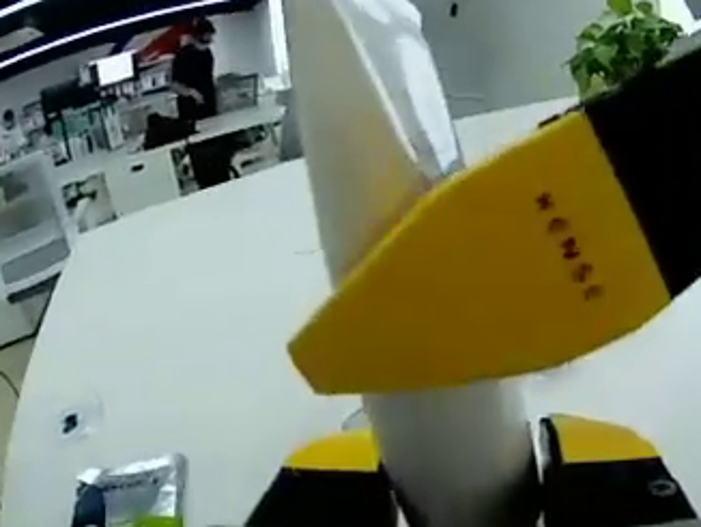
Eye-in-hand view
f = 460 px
(1) The point at x=115, y=259 or the point at x=605, y=80: which one is farther away from the camera?
Solution: the point at x=605, y=80
(2) The point at x=95, y=140 is how far from the camera, in mm? Roughly is fine.
Solution: 3219 millimetres
(3) For this image, determine the depth of the point at x=478, y=495. Answer in mm. Roughly is fine.
Solution: 79 millimetres
(4) What is the distance between the camera and the point at x=188, y=317, in mm? Roughly is fine.
Solution: 541 millimetres
